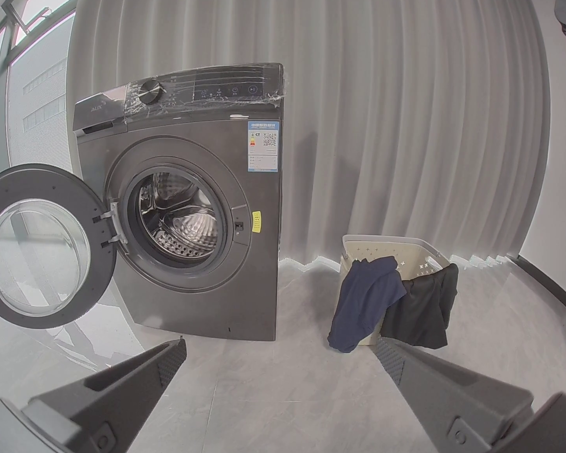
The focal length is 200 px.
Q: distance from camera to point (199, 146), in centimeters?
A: 42.7
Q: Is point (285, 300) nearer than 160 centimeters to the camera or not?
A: yes
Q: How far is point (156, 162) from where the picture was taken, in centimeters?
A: 44.1
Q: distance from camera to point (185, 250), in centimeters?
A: 70.0
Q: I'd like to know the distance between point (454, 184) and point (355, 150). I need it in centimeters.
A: 66.0
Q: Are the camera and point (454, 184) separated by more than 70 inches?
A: no
